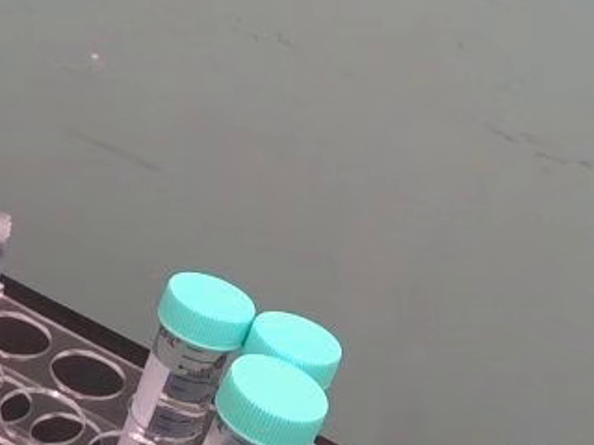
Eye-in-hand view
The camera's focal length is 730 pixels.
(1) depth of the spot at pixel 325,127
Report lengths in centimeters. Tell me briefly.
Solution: From the viewpoint of this photo, the spot at pixel 325,127 is 73.9 centimeters away.
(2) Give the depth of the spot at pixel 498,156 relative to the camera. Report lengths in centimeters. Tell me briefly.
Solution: The z-distance from the camera to the spot at pixel 498,156 is 70.9 centimeters.
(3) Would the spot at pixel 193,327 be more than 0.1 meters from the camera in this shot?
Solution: yes
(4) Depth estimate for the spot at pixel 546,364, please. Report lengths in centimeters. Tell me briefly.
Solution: The spot at pixel 546,364 sits 75.7 centimeters from the camera.
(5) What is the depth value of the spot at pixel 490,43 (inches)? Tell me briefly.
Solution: Measured from the camera, the spot at pixel 490,43 is 26.8 inches away.
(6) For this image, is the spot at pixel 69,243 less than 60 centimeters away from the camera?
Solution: no
